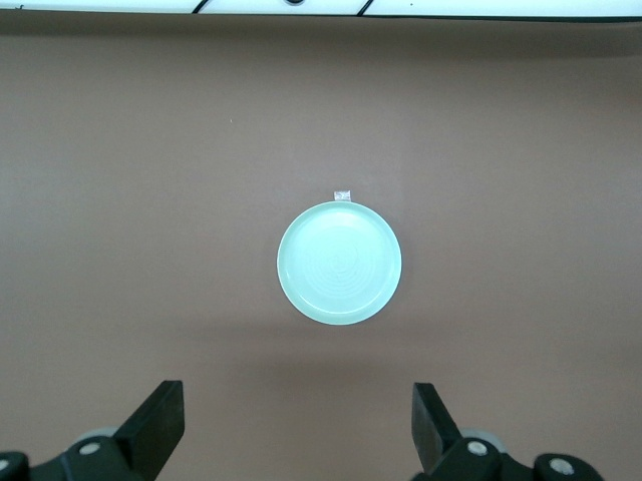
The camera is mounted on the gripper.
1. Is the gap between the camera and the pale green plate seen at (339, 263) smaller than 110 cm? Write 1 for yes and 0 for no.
1
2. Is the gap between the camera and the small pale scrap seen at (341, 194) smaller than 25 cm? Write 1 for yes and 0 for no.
0
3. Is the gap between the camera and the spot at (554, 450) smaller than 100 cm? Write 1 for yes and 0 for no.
1
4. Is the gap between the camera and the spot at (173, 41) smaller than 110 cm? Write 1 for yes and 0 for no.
1
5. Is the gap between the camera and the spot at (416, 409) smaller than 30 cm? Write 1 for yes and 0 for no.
1
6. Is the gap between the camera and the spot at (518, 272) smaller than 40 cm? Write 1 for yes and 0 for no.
0
